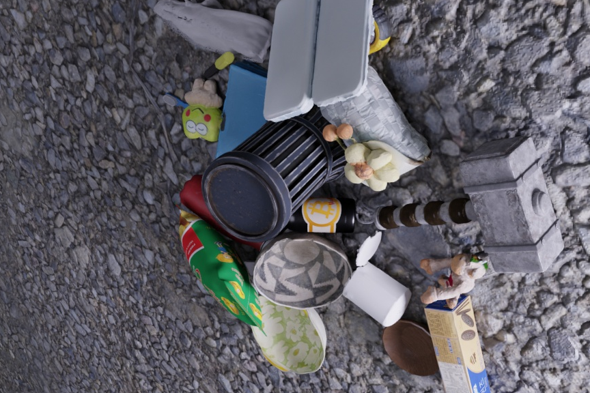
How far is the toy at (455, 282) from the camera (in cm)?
96.6
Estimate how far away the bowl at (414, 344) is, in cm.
111.1
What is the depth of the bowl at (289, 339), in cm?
127.2
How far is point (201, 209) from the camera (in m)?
1.19
